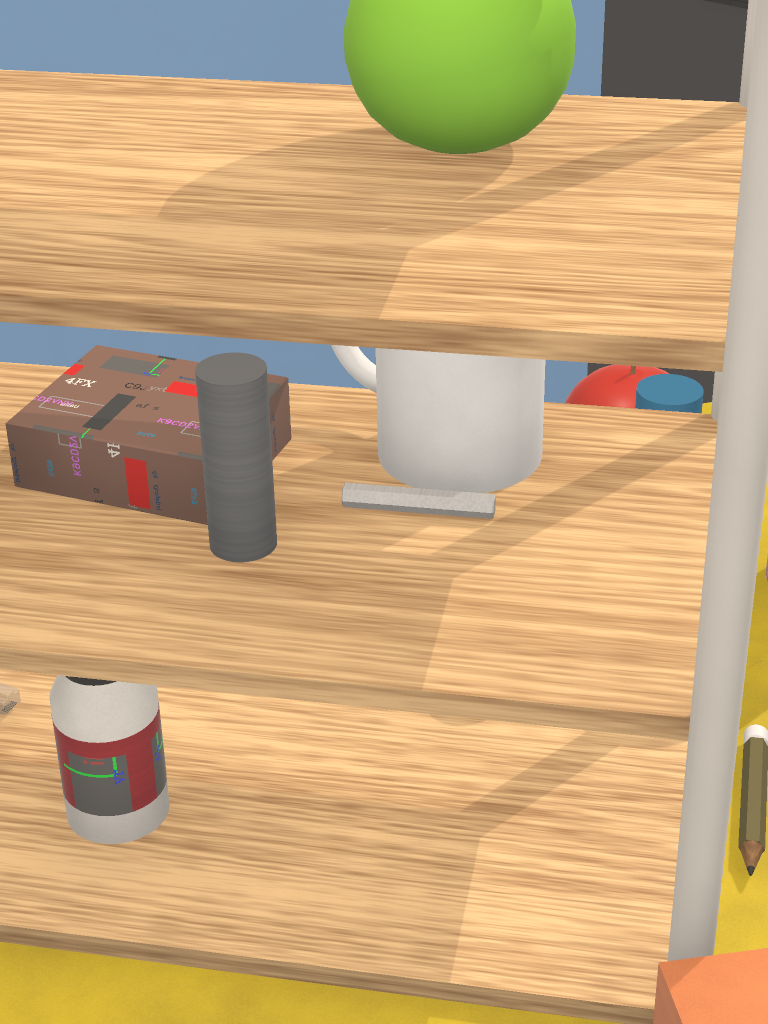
> Estimate depth: the cylinder at (x=237, y=456). Use centimetres. Format: JSON
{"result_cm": 62.6}
> Estimate depth: the box at (x=124, y=434). Use centimetres. Format: JSON
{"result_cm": 67.2}
> Estimate depth: the pencil at (x=753, y=796). Use centimetres. Format: JSON
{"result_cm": 73.5}
> Estimate depth: the bottle at (x=110, y=757). Use centimetres. Format: JSON
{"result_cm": 69.4}
> Estimate depth: point (x=358, y=811). Use centimetres. Format: JSON
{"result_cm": 73.2}
> Estimate depth: point (x=84, y=907). Use centimetres. Format: JSON
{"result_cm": 68.8}
> What depth would a depth sensor at the camera report for point (x=516, y=702)? Use centimetres. Format: JSON
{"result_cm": 57.8}
